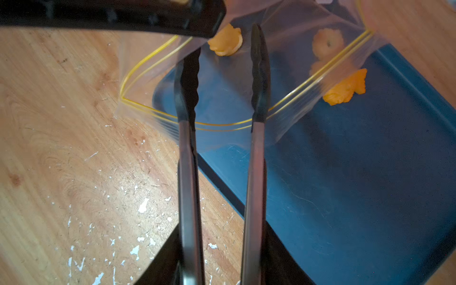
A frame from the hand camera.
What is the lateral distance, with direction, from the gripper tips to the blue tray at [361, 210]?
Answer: right: 17.3 centimeters
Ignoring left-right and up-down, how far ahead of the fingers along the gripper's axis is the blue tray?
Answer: 8.1 centimeters
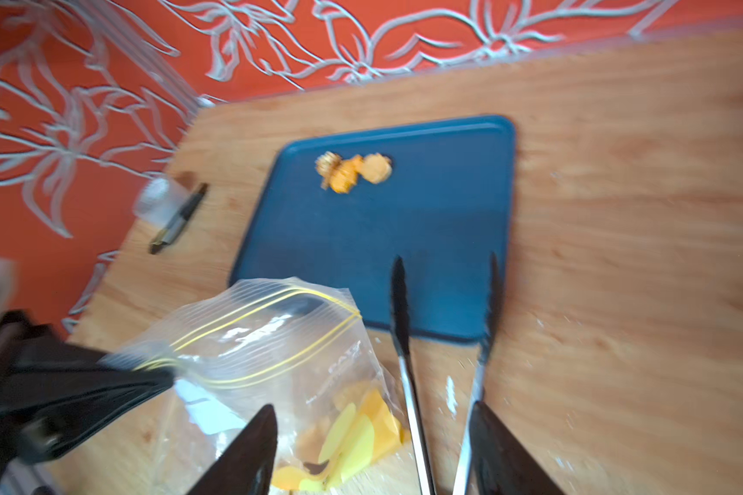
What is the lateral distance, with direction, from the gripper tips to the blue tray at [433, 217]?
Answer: right: 6.9 centimeters
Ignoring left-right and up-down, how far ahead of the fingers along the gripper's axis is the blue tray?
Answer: 27.4 centimeters
